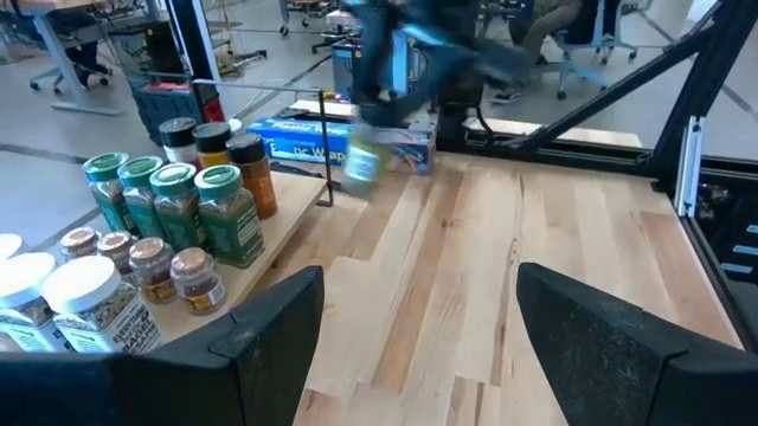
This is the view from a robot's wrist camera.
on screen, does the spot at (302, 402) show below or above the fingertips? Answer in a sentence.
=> The spot at (302, 402) appears below the fingertips in the image.
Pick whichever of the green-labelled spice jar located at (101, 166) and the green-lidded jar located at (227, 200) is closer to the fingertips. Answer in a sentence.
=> Go with the green-lidded jar.
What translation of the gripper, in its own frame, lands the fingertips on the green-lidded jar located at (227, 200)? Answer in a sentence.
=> Shift 16.4 cm left, 6.0 cm down and 26.6 cm forward.
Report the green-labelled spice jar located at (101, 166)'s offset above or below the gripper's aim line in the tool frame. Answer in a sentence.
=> It's 3.2 cm down in the gripper's frame.
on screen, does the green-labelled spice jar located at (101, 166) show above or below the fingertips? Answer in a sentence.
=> In the photo, the green-labelled spice jar located at (101, 166) is above the fingertips.
